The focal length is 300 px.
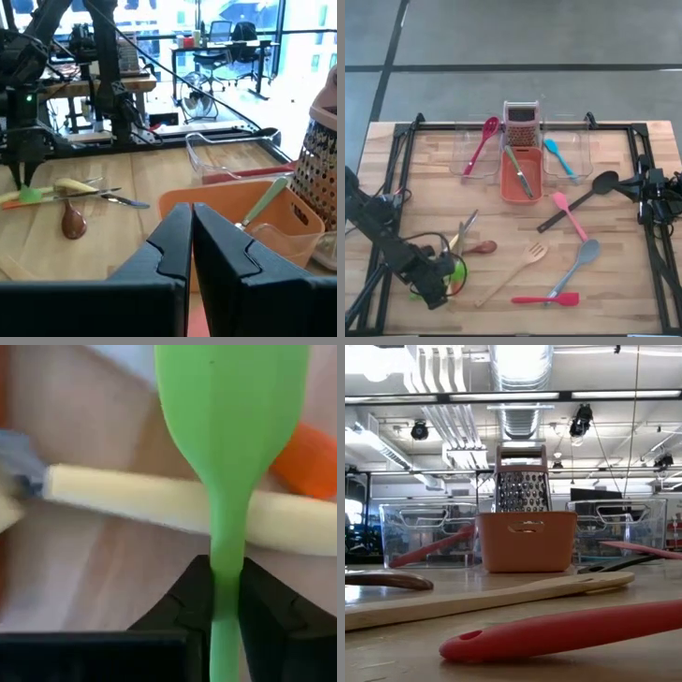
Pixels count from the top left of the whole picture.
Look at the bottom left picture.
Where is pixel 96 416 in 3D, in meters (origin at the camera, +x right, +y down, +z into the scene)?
(-0.022, -0.029, 0.095)

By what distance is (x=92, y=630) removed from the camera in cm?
11.4

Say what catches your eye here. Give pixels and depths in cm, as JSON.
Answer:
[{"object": "bright green spatula", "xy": [228, 421], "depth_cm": 7.6}]

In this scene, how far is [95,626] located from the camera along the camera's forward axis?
0.372 ft

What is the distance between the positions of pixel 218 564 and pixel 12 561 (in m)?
0.067

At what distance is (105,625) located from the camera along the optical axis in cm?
11.5

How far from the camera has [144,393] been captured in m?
0.095

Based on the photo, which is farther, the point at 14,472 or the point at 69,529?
the point at 69,529

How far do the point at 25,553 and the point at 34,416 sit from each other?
4.3cm

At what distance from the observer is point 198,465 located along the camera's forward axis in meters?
0.083

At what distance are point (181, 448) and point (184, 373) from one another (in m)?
0.019

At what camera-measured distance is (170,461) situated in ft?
0.330

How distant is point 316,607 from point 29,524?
8.7 centimetres

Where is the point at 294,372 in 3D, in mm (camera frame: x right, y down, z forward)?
(31, -35, 72)

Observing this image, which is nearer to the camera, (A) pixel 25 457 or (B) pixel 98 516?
(A) pixel 25 457

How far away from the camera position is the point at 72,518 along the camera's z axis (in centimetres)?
10.2

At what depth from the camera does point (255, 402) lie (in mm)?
74
